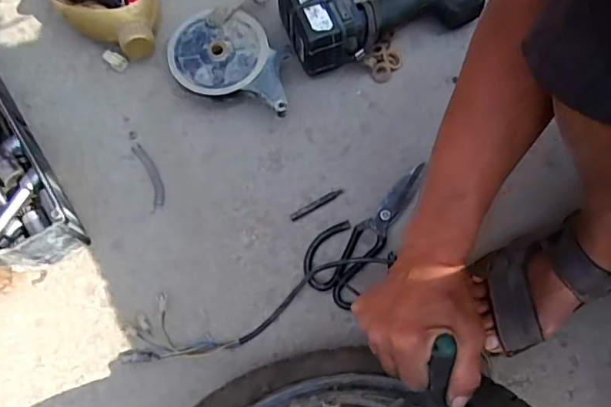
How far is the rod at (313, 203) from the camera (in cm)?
61.9
